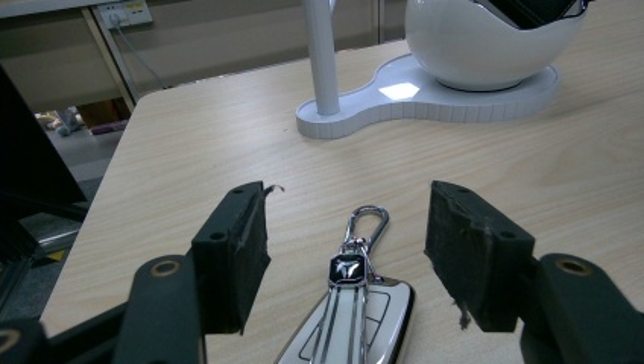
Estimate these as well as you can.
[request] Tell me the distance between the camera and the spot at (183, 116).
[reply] 0.355 meters.
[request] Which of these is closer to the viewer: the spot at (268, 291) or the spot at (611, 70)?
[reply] The spot at (268, 291).
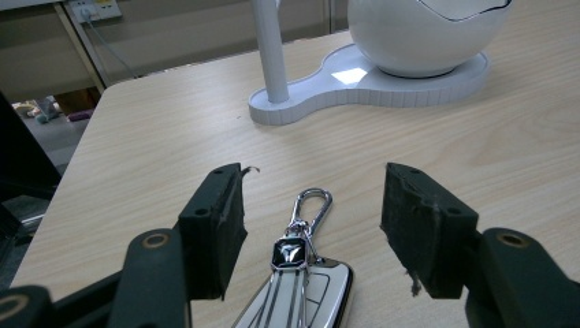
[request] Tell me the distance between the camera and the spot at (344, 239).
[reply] 0.163 meters.
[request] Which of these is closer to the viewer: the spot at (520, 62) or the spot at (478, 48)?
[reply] The spot at (478, 48).
